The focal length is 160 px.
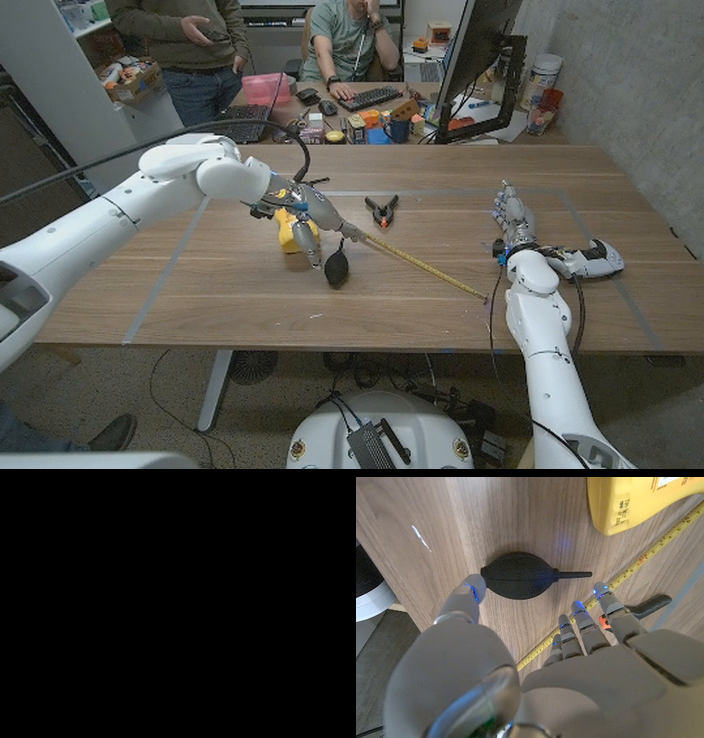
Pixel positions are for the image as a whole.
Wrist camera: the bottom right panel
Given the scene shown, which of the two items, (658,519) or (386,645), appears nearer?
(658,519)

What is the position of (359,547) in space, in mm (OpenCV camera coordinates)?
(-409, -131, 392)

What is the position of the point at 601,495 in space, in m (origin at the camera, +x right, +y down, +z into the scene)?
(0.062, -0.088, 0.142)

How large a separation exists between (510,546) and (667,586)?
26.9cm

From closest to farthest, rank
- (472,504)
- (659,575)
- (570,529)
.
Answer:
(472,504) < (570,529) < (659,575)

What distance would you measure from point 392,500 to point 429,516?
32 millimetres

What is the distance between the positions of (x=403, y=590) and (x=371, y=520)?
8.2cm

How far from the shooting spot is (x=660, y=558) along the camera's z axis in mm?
238

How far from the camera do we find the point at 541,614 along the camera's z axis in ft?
0.930

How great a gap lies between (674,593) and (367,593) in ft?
2.248

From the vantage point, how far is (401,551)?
0.625 feet

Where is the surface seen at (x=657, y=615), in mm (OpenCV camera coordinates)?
(255, 15, 321)

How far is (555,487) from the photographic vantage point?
168 mm

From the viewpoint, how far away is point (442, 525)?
0.586 ft

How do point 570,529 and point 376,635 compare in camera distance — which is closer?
point 570,529

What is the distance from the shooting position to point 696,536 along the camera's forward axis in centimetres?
22.2

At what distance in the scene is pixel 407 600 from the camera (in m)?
0.234

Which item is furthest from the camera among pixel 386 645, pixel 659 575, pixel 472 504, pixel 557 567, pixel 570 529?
pixel 386 645

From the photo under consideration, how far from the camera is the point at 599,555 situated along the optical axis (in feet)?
0.731

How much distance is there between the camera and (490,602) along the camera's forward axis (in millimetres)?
253

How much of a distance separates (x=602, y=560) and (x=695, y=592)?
20.9 centimetres

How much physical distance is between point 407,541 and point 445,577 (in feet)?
0.170

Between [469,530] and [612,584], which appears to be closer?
[469,530]
